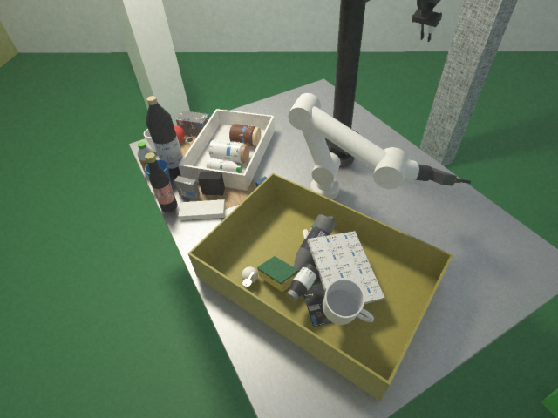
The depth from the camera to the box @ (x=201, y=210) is 49.5 inches.
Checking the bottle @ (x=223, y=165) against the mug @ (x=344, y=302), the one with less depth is the mug.
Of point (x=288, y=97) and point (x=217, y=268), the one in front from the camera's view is point (x=217, y=268).
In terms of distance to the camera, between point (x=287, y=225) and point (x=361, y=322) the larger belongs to point (x=287, y=225).
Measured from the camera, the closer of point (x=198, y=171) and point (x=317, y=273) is point (x=317, y=273).
